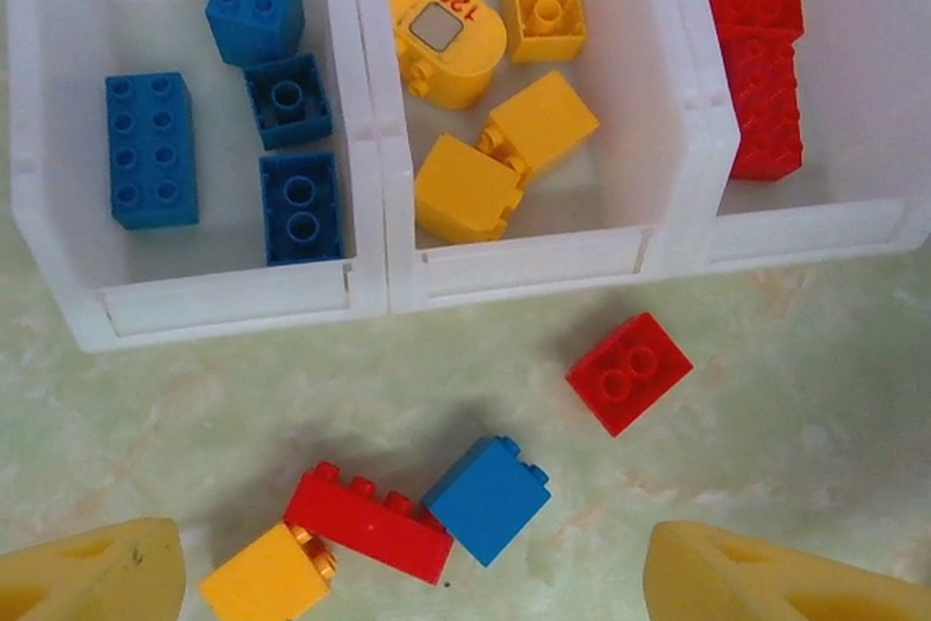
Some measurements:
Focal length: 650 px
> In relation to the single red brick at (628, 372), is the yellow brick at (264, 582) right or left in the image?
left
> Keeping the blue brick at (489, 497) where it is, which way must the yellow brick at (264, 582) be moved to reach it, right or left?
right
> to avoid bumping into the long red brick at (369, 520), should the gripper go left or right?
right
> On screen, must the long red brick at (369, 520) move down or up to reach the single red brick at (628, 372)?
up
